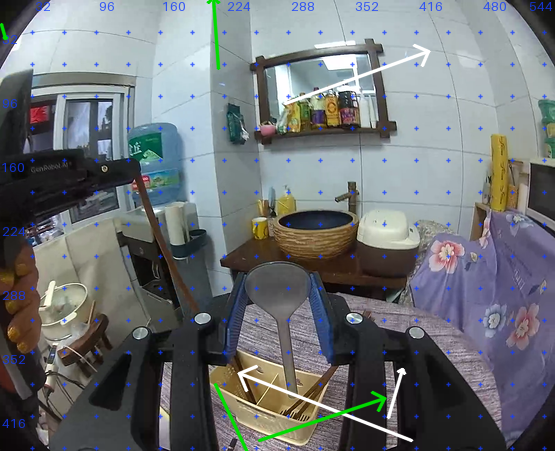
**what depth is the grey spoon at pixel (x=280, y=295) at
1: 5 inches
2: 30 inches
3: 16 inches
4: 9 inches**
1

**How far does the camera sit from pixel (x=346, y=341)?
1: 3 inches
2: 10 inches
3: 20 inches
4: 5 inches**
1

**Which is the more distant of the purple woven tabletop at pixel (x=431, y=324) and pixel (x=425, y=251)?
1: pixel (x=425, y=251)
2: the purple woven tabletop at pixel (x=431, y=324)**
1

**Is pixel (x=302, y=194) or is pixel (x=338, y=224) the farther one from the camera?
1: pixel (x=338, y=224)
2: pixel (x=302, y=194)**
2

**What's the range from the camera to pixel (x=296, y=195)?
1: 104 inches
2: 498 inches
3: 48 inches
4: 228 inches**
3

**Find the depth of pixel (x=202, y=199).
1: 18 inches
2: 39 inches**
2

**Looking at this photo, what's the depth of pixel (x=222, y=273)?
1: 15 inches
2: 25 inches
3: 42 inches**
3

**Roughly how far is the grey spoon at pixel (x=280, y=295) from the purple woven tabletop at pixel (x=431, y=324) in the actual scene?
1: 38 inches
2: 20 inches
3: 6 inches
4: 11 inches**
2

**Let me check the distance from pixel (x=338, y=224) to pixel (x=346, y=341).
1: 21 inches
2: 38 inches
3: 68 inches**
2

